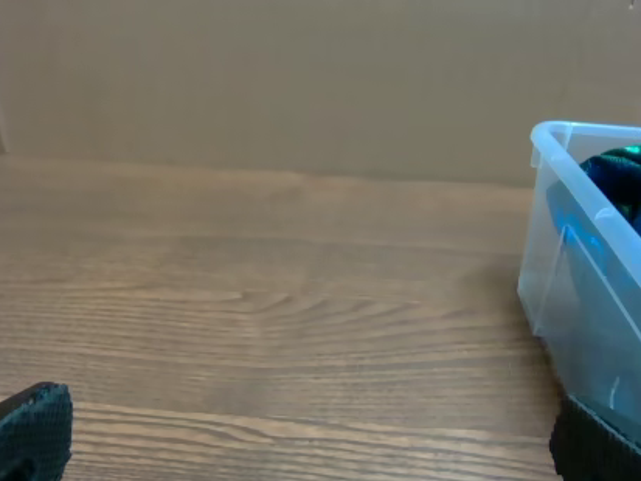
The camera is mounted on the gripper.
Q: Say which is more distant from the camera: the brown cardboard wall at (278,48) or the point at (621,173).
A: brown cardboard wall at (278,48)
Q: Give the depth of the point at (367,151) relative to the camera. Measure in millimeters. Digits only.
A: 610
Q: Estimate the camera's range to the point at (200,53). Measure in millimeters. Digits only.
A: 560
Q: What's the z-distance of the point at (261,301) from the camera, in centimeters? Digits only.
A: 39.7
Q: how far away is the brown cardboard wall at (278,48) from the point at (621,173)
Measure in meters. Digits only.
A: 0.377
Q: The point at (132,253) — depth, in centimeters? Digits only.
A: 44.8
